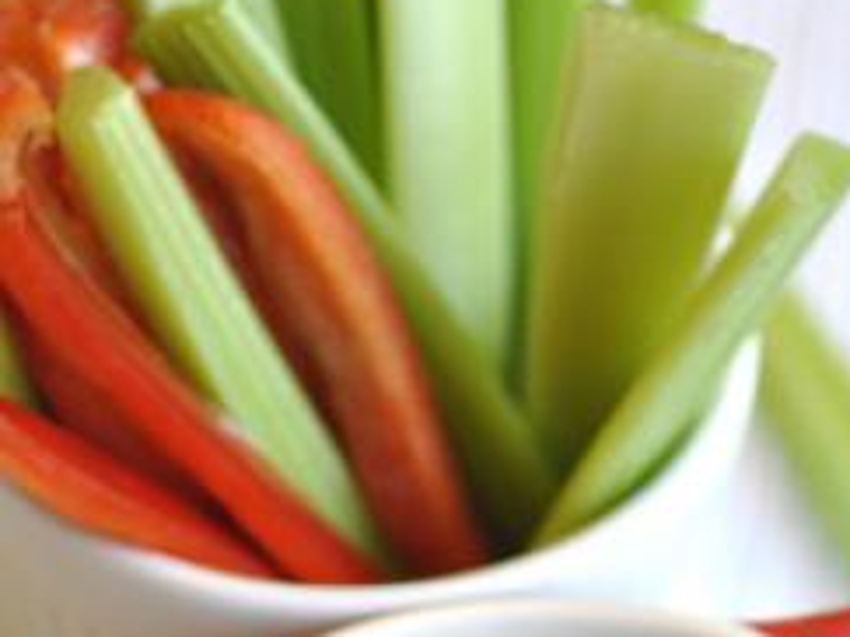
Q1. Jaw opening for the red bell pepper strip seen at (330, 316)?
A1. roughly 15 millimeters

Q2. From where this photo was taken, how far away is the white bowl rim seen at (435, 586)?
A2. roughly 457 millimeters

